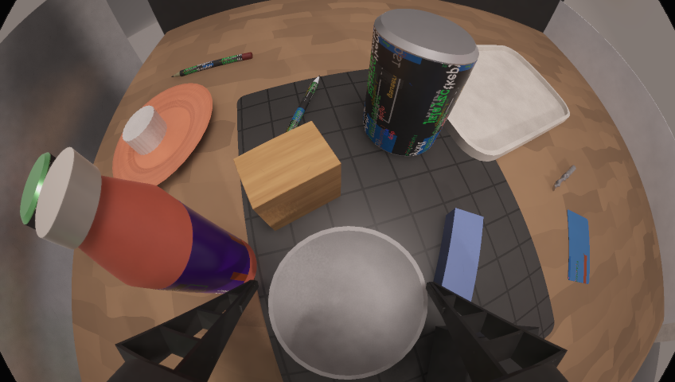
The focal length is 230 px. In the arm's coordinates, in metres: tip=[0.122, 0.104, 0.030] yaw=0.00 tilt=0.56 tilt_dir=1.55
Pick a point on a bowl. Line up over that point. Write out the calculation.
Bowl: at (348, 302)
Where the gripper would land: (341, 288)
Error right in the image: about 0.005 m
Error up in the image: about -0.011 m
Image right, in the arm's axes = (cos(yaw), sin(yaw)) = (cos(0.00), sin(0.00)) = (1.000, 0.000)
Image up, in the arm's axes = (-sin(yaw), cos(yaw)) = (0.000, 1.000)
Move = error right * image right + error up * image up = 0.005 * (1.000, 0.000) + (-0.011) * (0.000, 1.000) = (0.005, -0.011) m
New position = tip + move = (0.122, 0.104) + (0.005, -0.011) = (0.127, 0.093) m
Distance to move = sqrt(0.005^2 + (-0.011)^2) = 0.012 m
Lined up to begin with (within 0.02 m)? 0.012 < 0.02, so yes
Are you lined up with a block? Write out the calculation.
Block: at (290, 175)
Where the gripper would land: (341, 288)
Error right in the image: about -0.032 m
Error up in the image: about 0.064 m
Image right, in the arm's axes = (cos(yaw), sin(yaw)) = (cos(0.00), sin(0.00)) = (1.000, 0.000)
Image up, in the arm's axes = (-sin(yaw), cos(yaw)) = (0.000, 1.000)
Move = error right * image right + error up * image up = -0.032 * (1.000, 0.000) + 0.064 * (0.000, 1.000) = (-0.032, 0.064) m
New position = tip + move = (0.122, 0.104) + (-0.032, 0.064) = (0.090, 0.168) m
Distance to move = sqrt((-0.032)^2 + 0.064^2) = 0.072 m
Lined up (within 0.02 m)? 0.072 >= 0.02, so no
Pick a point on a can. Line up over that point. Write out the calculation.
Can: at (415, 79)
Where the gripper would land: (341, 288)
Error right in the image: about 0.043 m
Error up in the image: about 0.113 m
Image right, in the arm's axes = (cos(yaw), sin(yaw)) = (cos(0.00), sin(0.00)) = (1.000, 0.000)
Image up, in the arm's axes = (-sin(yaw), cos(yaw)) = (0.000, 1.000)
Move = error right * image right + error up * image up = 0.043 * (1.000, 0.000) + 0.113 * (0.000, 1.000) = (0.043, 0.113) m
New position = tip + move = (0.122, 0.104) + (0.043, 0.113) = (0.165, 0.217) m
Distance to move = sqrt(0.043^2 + 0.113^2) = 0.121 m
Lined up to begin with (within 0.02 m)? 0.121 >= 0.02, so no
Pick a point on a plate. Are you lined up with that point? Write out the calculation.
Plate: at (177, 141)
Where the gripper would land: (341, 288)
Error right in the image: about -0.185 m
Error up in the image: about 0.136 m
Image right, in the arm's axes = (cos(yaw), sin(yaw)) = (cos(0.00), sin(0.00)) = (1.000, 0.000)
Image up, in the arm's axes = (-sin(yaw), cos(yaw)) = (0.000, 1.000)
Move = error right * image right + error up * image up = -0.185 * (1.000, 0.000) + 0.136 * (0.000, 1.000) = (-0.185, 0.136) m
New position = tip + move = (0.122, 0.104) + (-0.185, 0.136) = (-0.063, 0.240) m
Distance to move = sqrt((-0.185)^2 + 0.136^2) = 0.230 m
Lined up (within 0.02 m)? 0.230 >= 0.02, so no
